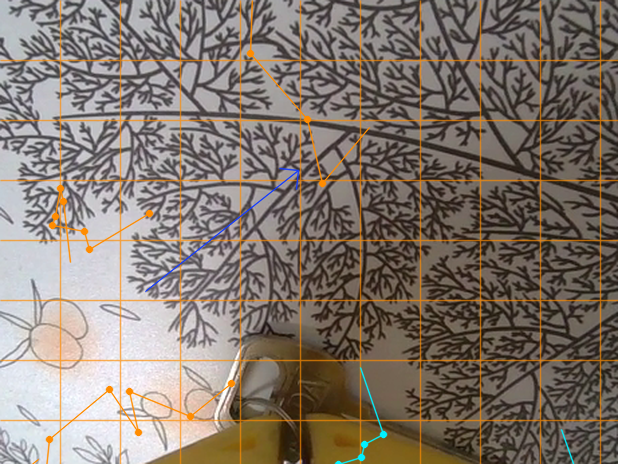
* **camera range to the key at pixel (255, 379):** 9.6 cm.
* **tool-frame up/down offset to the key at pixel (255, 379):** Up 0.8 cm.
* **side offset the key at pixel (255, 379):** Left 0.7 cm.
